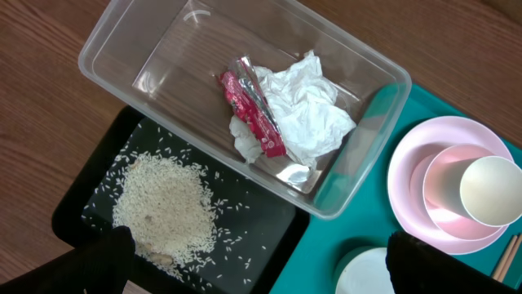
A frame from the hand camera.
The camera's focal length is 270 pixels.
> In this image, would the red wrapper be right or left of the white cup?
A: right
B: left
B
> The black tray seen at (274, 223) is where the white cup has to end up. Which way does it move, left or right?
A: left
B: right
A
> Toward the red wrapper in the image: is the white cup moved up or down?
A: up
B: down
A
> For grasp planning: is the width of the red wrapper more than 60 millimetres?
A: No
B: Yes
A
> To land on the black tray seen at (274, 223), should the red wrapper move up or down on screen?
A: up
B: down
B
